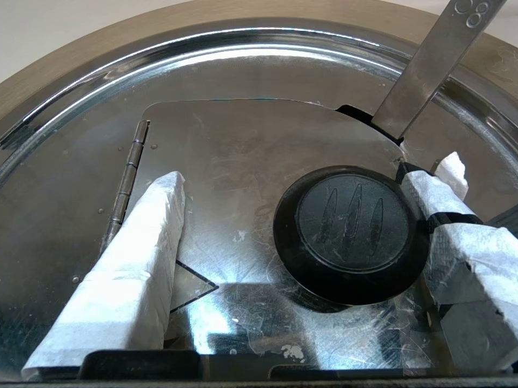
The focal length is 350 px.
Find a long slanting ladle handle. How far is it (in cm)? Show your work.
Location: (430, 59)
Endpoints: (419, 47), (452, 72)
Span in the image = √((452 - 419)² + (72 - 47)²) = 41 px
Physical span ≈ 1.4 cm
Distance from the camera = focal length · physical span / span in the image = 350 · 1.4 / 41 = 12.0 cm
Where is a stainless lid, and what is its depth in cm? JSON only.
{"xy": [251, 140], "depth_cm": 13.4}
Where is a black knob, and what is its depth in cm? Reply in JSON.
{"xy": [351, 227], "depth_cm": 9.3}
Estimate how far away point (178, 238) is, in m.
0.111
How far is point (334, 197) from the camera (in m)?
0.097
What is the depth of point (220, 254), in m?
0.112
